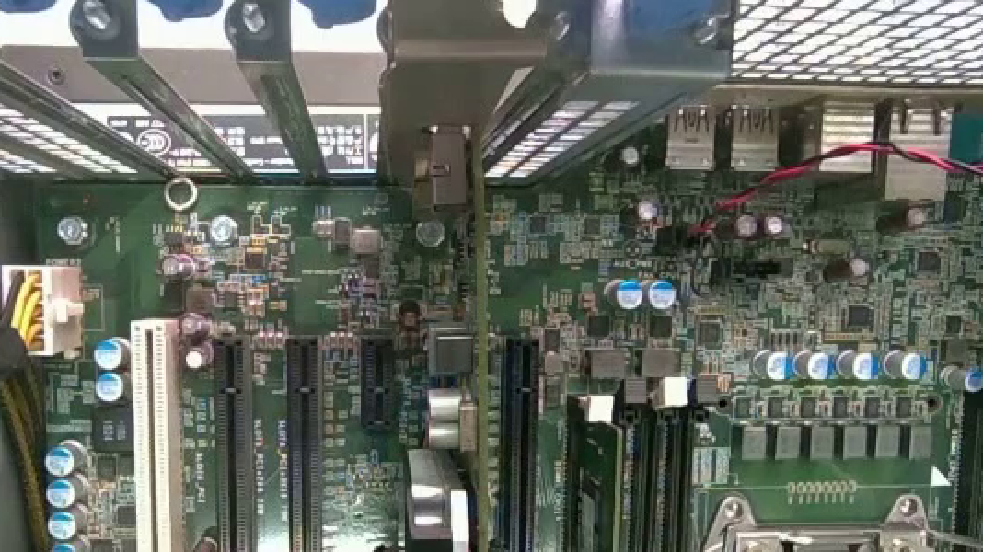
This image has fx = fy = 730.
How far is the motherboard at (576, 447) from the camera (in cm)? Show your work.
Physical span ≈ 27.4 cm
Endpoints: (49, 431), (959, 459)
Span in the image = √((959 - 49)² + (459 - 431)²) = 910 px
Depth = focal length × physical span / span in the image = 730 × 27.4 / 910 = 22.0 cm
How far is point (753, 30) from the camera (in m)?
0.140
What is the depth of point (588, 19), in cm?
9.7
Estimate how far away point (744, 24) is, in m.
0.137
